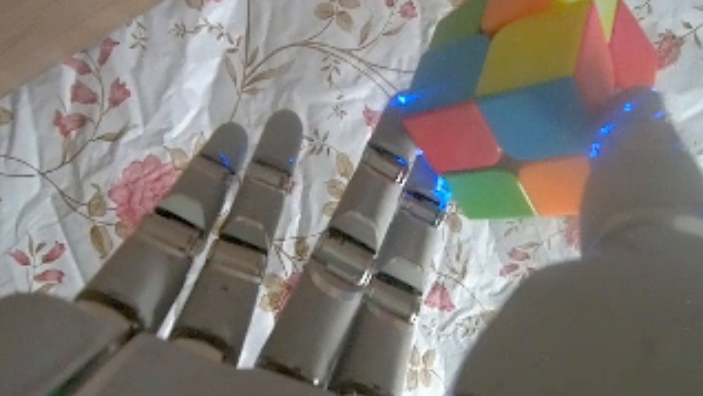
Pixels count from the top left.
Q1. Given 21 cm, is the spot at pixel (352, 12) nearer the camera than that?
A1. Nope.

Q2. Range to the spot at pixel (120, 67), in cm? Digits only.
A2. 47.2

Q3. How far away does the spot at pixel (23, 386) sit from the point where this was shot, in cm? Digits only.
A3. 5.9

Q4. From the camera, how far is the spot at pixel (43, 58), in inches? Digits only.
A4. 16.7

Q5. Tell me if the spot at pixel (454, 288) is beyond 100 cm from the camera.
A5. Nope.

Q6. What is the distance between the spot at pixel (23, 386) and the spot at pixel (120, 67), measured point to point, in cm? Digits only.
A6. 46.9

